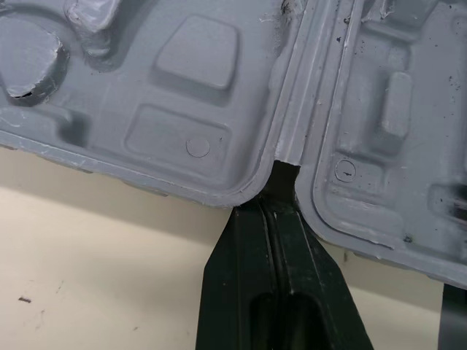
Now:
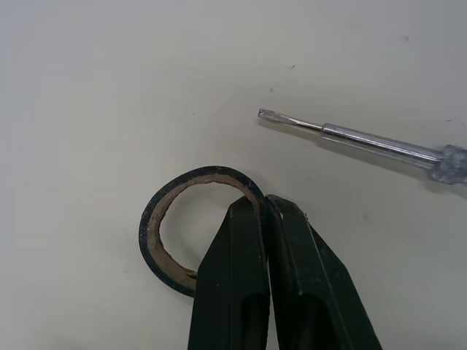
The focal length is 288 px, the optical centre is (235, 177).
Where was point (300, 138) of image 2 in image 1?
out of view
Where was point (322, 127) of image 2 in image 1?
out of view
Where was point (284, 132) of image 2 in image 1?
out of view
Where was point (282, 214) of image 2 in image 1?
on the gripper
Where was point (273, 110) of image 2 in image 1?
out of view
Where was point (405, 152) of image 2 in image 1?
out of view
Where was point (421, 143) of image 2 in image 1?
out of view
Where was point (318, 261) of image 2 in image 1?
on the gripper
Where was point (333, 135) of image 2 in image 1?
out of view
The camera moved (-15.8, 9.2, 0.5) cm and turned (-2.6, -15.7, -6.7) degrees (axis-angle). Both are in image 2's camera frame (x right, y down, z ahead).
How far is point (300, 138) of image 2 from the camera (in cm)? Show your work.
In image 1: out of view, so can't triangulate
Depth ≈ 10.8 cm
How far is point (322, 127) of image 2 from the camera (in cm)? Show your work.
In image 1: out of view, so can't triangulate
Depth ≈ 10.7 cm
